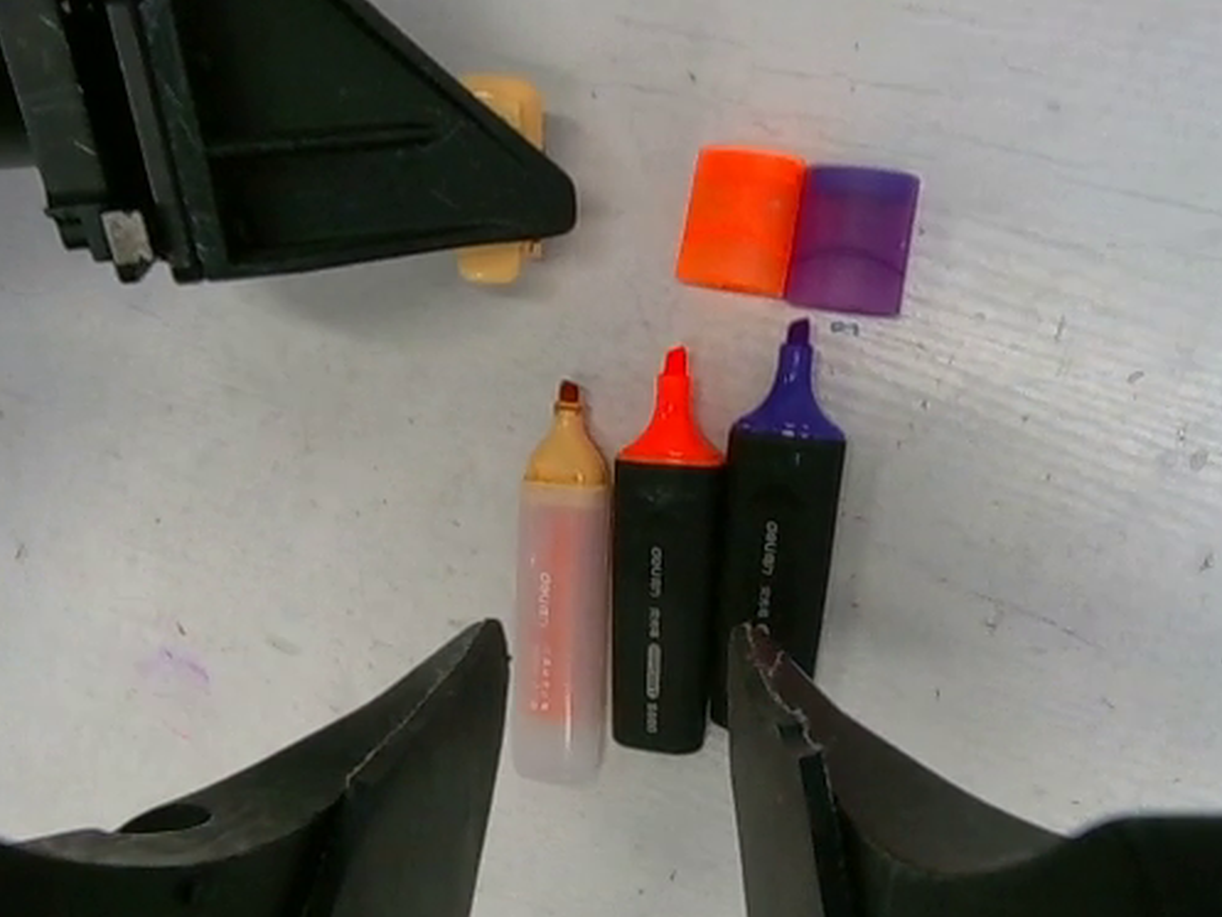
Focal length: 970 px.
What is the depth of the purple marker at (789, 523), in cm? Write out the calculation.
Real span ≈ 2.5 cm
Edge pixels: (725, 519), (833, 527)
Span in pixels = √((833 - 725)² + (527 - 519)²) = 108 px
Distance from the camera = focal length × real span / span in pixels = 970 × 2.5 / 108 = 22.5 cm
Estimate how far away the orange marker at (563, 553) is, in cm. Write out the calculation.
Real span ≈ 10.4 cm
Edge pixels: (557, 780), (568, 382)
Span in pixels = √((568 - 557)² + (780 - 382)²) = 398 px
Distance from the camera = focal length × real span / span in pixels = 970 × 10.4 / 398 = 25.3 cm
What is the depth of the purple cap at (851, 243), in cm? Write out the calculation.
Real span ≈ 3.1 cm
Edge pixels: (841, 310), (863, 169)
Span in pixels = √((863 - 841)² + (310 - 169)²) = 143 px
Distance from the camera = focal length × real span / span in pixels = 970 × 3.1 / 143 = 21.0 cm
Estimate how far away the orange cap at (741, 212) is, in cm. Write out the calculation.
Real span ≈ 3.1 cm
Edge pixels: (728, 288), (753, 150)
Span in pixels = √((753 - 728)² + (288 - 150)²) = 140 px
Distance from the camera = focal length × real span / span in pixels = 970 × 3.1 / 140 = 21.5 cm
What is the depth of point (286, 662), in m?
0.286
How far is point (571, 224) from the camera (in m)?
0.219
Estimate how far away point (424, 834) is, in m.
0.099
